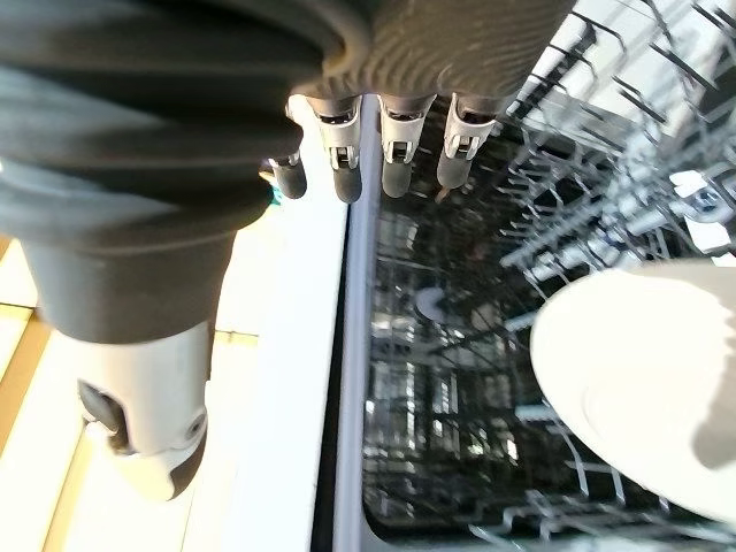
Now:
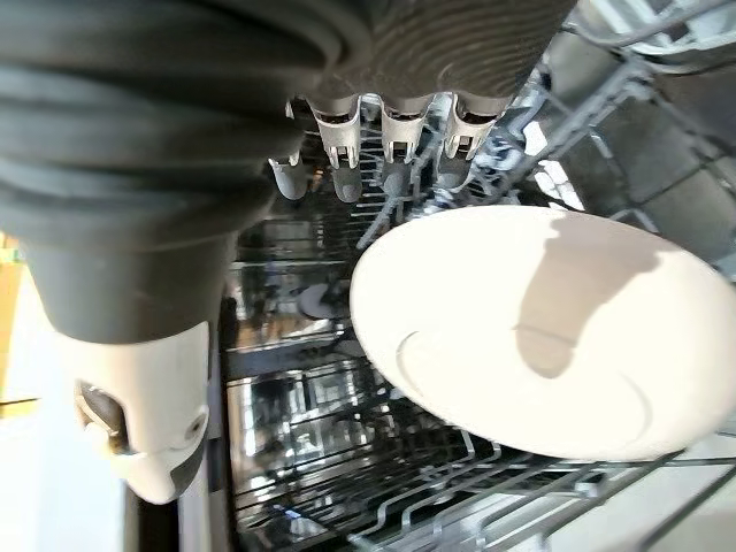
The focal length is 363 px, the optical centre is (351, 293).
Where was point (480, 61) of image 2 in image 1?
on the gripper
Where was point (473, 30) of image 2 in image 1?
on the gripper
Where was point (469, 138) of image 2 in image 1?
on the gripper
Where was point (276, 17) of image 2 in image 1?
on the gripper
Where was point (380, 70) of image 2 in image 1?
on the gripper
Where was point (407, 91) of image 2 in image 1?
on the gripper
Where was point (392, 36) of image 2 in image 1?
on the gripper
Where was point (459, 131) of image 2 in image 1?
on the gripper
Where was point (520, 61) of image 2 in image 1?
on the gripper
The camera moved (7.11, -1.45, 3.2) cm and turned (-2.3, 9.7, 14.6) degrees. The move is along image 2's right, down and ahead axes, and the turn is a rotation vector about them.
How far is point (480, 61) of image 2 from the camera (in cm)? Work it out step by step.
Same point in image 1: it moves with the camera, so can't triangulate
Estimated depth ≈ 7.4 cm
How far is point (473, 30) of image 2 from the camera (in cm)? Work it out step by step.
Same point in image 1: it moves with the camera, so can't triangulate
Estimated depth ≈ 6.6 cm
